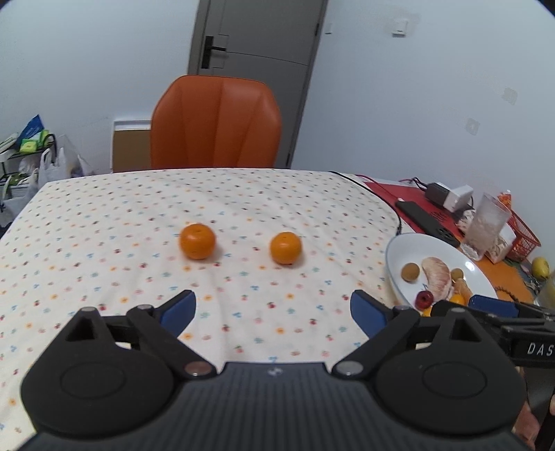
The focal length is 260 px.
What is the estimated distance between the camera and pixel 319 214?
1.410 ft

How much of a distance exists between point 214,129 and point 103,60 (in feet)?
3.891

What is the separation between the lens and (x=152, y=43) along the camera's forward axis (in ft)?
3.966

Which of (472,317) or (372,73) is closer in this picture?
(472,317)

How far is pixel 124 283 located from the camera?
240 mm

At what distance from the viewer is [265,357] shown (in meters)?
0.211

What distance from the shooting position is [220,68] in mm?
1474

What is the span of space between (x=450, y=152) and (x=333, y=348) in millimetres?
924

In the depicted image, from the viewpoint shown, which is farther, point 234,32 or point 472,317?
point 234,32

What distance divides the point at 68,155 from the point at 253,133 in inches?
51.19

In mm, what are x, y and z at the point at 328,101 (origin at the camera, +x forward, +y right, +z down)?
(1528, 359, -857)

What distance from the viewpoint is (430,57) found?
0.748 metres

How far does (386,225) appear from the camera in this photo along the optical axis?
444mm

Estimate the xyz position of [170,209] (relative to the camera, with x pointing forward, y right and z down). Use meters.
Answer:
(0.368, -0.156, -0.034)

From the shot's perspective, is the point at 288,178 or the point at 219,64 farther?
the point at 219,64

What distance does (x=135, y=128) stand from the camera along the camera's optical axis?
1.431 meters

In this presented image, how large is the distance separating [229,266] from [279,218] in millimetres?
135

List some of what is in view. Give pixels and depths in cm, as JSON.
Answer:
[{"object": "dotted tablecloth", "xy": [104, 222], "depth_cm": 31.2}]
